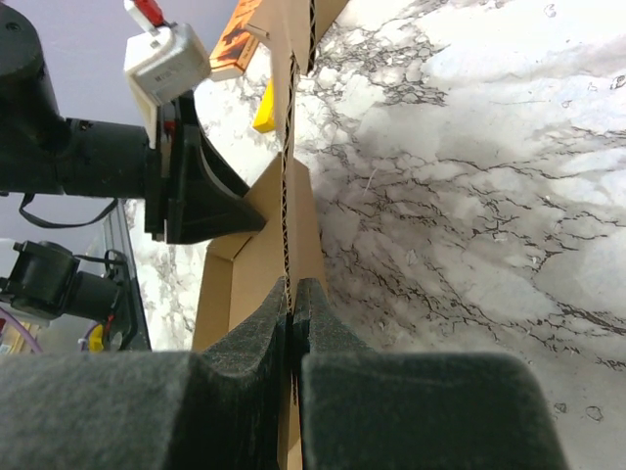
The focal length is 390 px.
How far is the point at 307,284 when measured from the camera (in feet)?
0.44

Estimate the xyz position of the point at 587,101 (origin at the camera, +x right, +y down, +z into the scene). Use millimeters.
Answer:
(149, -74, 208)

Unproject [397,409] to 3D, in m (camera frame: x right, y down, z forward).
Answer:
(0.007, 0.014, 0.031)

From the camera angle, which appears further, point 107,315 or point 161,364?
point 107,315

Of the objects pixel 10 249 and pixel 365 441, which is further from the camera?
pixel 10 249

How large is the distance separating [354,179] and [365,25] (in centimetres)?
18.5

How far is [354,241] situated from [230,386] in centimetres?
24.9

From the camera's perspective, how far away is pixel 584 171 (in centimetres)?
19.6

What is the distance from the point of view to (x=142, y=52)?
22.4 centimetres

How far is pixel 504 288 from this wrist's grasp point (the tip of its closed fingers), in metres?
0.12

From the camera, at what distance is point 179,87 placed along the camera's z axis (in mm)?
235

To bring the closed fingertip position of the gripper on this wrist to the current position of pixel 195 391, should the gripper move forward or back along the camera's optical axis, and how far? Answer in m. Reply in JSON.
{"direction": "back", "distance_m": 0.116}

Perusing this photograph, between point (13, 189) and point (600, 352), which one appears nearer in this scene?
point (600, 352)

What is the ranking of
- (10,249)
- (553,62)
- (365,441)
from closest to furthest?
(365,441)
(553,62)
(10,249)

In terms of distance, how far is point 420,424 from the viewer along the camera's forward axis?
0.100ft

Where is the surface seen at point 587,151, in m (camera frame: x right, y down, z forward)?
(0.142, -0.045, 0.198)

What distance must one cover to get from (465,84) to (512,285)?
5.94 inches

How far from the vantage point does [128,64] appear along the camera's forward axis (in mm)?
224

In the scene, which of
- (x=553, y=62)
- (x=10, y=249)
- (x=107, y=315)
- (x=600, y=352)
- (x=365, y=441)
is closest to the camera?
(x=365, y=441)

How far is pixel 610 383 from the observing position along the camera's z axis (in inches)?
6.23

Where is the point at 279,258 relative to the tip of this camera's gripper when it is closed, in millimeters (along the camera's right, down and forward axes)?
(-22, 0, 162)

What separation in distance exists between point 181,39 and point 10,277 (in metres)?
0.40

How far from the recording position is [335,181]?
1.081 ft

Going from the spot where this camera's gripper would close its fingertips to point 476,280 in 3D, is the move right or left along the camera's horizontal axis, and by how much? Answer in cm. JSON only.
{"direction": "right", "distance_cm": 9.7}

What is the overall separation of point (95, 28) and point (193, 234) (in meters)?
0.53

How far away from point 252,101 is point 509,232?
1.300ft

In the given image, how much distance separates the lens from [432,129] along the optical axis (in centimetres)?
27.6
